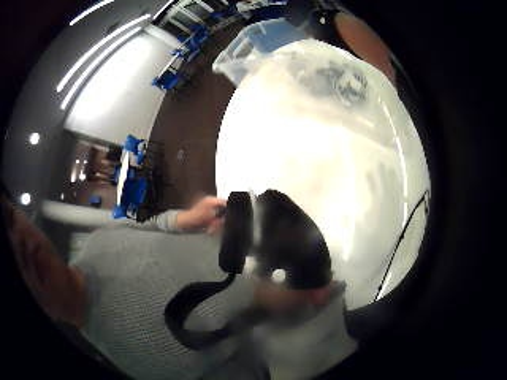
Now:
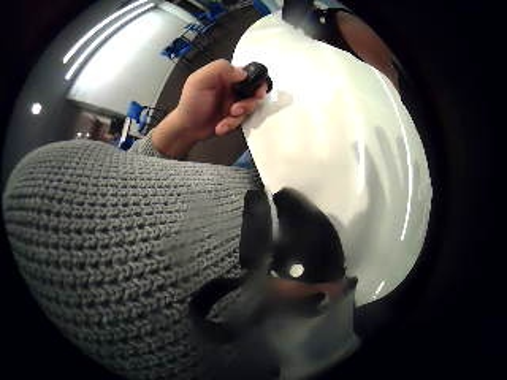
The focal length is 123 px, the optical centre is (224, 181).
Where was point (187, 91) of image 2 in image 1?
[196, 209]
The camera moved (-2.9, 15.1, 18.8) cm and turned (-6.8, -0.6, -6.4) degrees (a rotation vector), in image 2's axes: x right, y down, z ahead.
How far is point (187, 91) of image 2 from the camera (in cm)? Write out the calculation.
Same point in image 1: (196, 209)
Lens distortion: too large to triangulate
Depth by eye: about 13.7 cm
